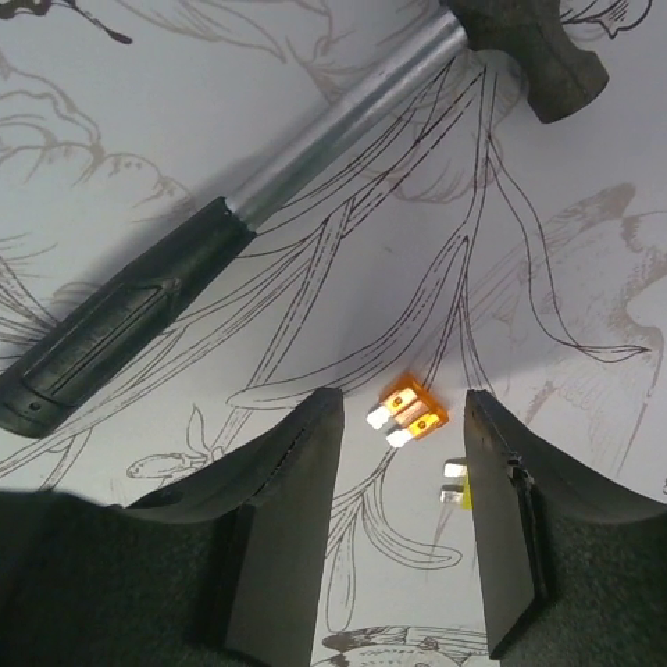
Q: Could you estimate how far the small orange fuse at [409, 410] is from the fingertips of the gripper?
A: 0.4 in.
